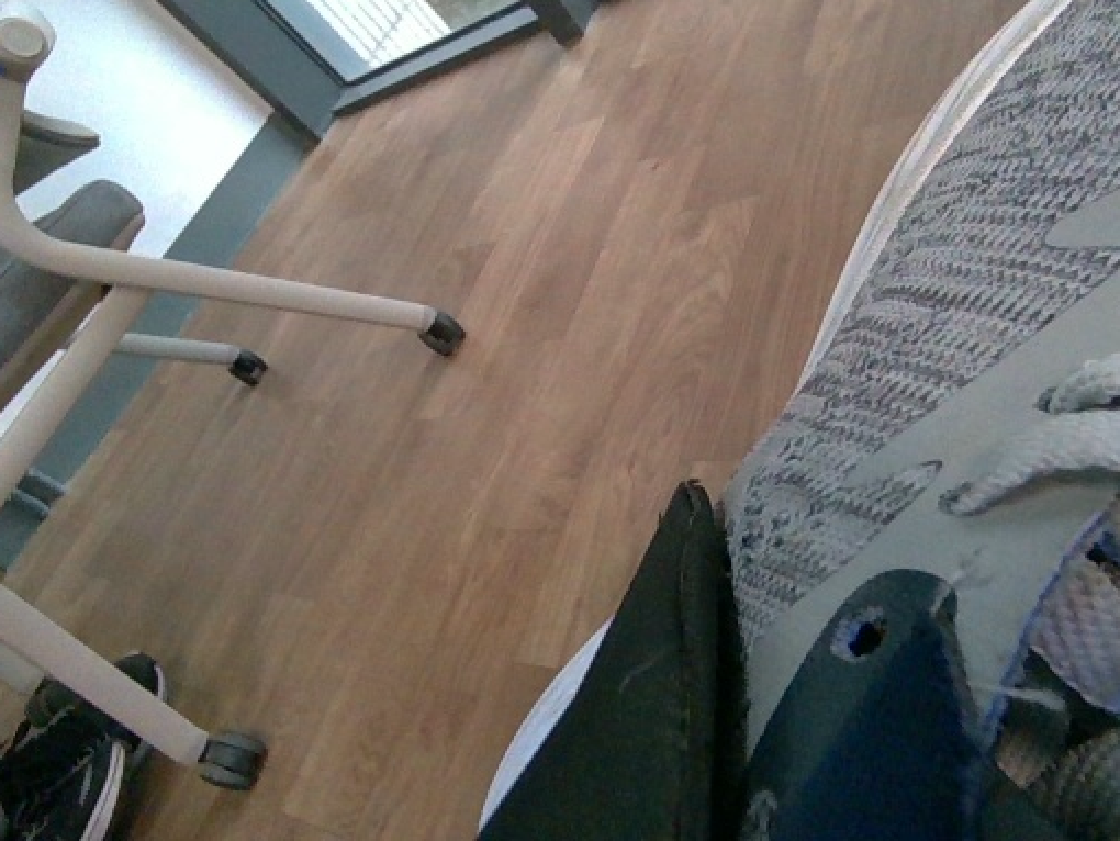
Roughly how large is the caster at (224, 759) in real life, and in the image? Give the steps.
True span ≈ 5.3 cm
Edges: (203, 755), (259, 766)
Apparent span = √((259 - 203)² + (766 - 755)²) = 57 px
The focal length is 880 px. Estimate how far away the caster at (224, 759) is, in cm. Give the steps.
Depth = focal length × true span / apparent span = 880 × 5.3 / 57 = 81.8 cm
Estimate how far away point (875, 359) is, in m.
0.093
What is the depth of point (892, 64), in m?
0.942
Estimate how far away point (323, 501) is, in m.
1.069
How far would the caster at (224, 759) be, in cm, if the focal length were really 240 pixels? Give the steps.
Depth = focal length × true span / apparent span = 240 × 5.3 / 57 = 22.3 cm
